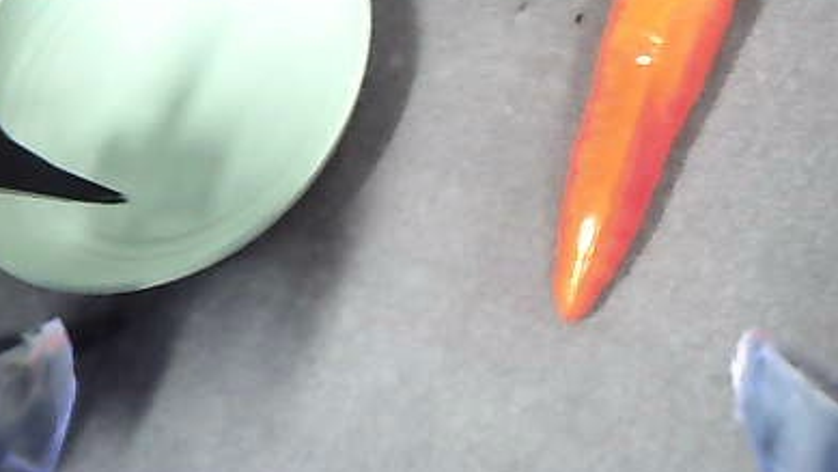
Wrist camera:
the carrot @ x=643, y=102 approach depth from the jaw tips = 20 centimetres
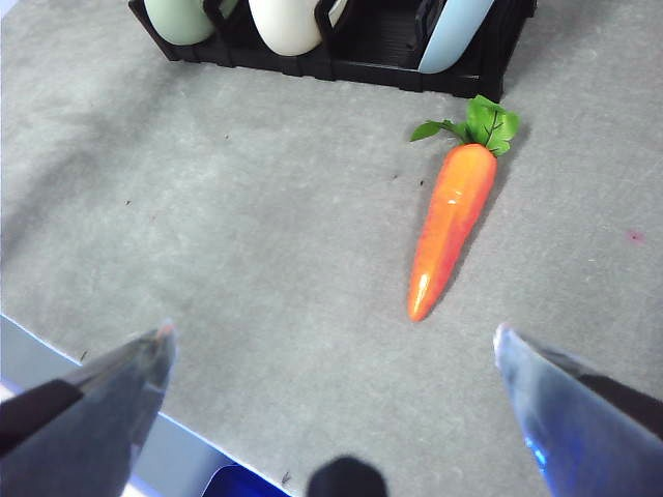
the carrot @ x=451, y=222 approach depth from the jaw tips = 21 centimetres
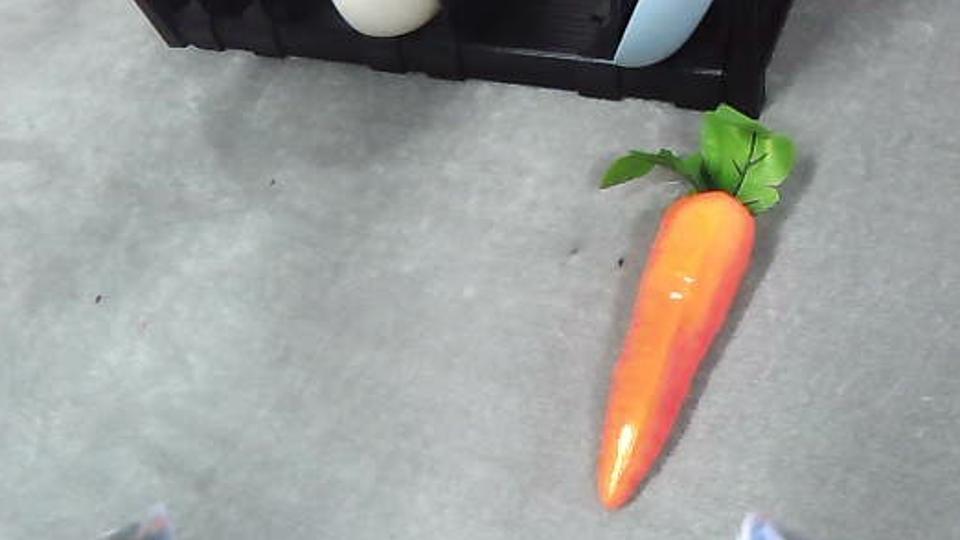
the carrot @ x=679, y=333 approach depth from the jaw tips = 21 centimetres
